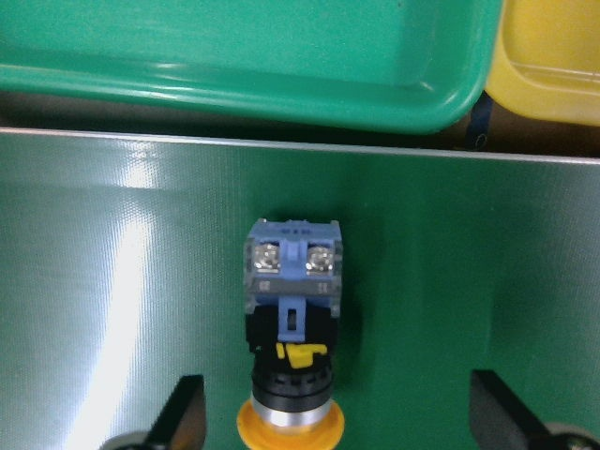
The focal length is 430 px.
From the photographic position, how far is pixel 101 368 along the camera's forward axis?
17.4 centimetres

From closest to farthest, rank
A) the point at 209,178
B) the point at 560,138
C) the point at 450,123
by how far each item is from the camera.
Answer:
the point at 209,178, the point at 450,123, the point at 560,138

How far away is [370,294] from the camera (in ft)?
0.536

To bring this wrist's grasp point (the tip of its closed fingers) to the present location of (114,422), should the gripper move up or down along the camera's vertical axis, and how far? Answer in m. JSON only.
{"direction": "down", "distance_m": 0.023}

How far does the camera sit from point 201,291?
0.542 feet

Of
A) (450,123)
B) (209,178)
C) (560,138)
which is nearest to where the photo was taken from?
(209,178)

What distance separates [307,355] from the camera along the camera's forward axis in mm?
134

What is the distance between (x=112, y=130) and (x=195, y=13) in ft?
0.232

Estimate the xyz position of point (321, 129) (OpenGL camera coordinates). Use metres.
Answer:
(0.007, 0.045, -0.210)

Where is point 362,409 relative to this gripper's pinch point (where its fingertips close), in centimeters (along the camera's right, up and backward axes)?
(1.2, -1.5, -1.5)

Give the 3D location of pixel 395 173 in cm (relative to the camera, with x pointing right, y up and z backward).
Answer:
(3.1, 1.7, -15.2)

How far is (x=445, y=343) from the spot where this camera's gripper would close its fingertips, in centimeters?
4.6

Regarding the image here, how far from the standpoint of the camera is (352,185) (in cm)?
15.4

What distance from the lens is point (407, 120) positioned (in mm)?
182

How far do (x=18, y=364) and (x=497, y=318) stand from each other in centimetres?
19.1

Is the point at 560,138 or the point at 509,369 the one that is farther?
the point at 560,138

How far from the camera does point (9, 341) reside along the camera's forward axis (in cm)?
17.2

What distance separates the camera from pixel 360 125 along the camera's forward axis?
0.607 ft

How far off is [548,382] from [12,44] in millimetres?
283

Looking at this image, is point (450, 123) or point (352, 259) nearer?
point (352, 259)

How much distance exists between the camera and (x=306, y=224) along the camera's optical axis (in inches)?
5.90

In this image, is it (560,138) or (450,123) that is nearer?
(450,123)

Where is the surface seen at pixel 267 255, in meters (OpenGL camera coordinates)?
(-0.012, -0.011, -0.136)

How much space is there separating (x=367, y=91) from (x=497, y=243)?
8.8cm

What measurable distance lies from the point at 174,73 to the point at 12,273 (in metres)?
0.106

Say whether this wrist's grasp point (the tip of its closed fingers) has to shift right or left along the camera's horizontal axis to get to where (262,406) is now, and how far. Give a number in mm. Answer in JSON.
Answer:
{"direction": "left", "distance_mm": 25}

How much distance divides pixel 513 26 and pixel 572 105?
4.9cm
